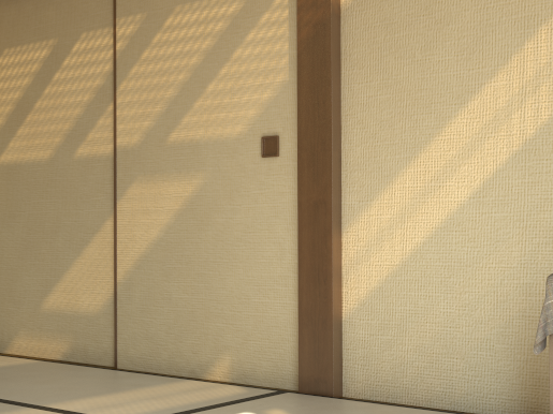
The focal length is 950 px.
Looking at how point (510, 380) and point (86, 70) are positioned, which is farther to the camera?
point (86, 70)

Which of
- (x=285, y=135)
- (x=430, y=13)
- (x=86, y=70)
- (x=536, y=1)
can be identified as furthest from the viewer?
(x=86, y=70)

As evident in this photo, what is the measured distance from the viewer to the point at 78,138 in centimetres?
542

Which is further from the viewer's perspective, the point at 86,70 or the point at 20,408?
the point at 86,70

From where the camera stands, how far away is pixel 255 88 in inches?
182

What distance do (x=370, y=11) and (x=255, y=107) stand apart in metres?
0.75

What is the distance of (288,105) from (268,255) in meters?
0.72

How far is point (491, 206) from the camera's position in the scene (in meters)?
3.89

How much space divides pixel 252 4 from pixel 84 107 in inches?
51.4

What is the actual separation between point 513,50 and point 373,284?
45.1 inches

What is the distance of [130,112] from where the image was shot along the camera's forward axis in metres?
5.14

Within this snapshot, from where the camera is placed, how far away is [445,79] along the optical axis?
4.02m

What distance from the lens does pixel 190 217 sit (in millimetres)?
4859

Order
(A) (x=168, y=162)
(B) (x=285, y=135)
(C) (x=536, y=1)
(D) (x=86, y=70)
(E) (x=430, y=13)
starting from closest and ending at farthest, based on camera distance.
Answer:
(C) (x=536, y=1) → (E) (x=430, y=13) → (B) (x=285, y=135) → (A) (x=168, y=162) → (D) (x=86, y=70)

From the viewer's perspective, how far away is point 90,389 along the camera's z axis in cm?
437

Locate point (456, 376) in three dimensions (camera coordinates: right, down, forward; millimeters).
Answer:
(740, 701, 3957)

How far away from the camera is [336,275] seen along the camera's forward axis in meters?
4.27

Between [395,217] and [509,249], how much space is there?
1.73 ft

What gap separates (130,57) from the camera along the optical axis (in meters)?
5.15

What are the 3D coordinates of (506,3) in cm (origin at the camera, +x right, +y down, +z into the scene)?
(91, -81, 387)

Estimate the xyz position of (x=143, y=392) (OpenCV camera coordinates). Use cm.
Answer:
(-61, 85, 432)

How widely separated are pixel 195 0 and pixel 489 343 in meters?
2.27

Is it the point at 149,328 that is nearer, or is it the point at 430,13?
the point at 430,13
